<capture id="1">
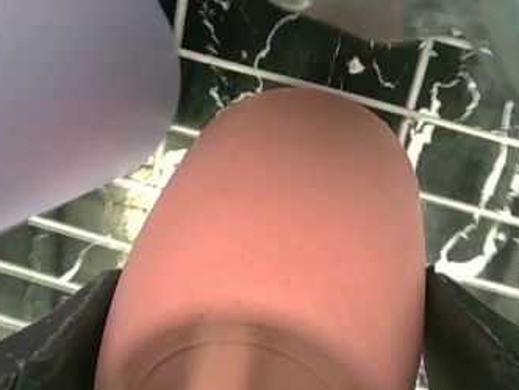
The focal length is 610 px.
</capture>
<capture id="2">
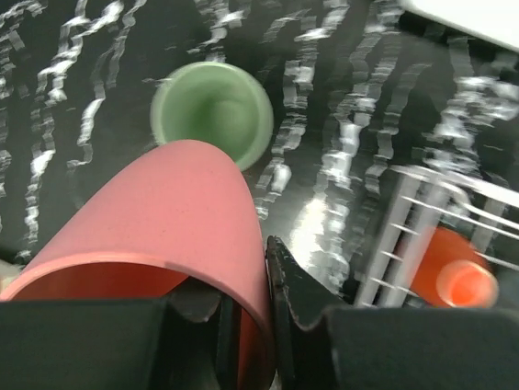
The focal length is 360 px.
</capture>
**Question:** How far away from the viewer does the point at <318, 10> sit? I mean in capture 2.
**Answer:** The point at <318, 10> sits about 33.4 cm away.

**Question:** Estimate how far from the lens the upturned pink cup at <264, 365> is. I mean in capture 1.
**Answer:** Approximately 10.7 cm.

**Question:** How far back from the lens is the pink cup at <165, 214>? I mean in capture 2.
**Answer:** 9.8 cm from the camera.

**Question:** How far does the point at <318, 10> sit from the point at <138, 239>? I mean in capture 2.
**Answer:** Estimated: 32.1 cm.

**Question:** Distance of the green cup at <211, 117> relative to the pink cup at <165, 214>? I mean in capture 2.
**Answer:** Best guess: 25.4 cm.

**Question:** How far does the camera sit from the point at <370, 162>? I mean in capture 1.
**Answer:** About 15.5 cm from the camera.

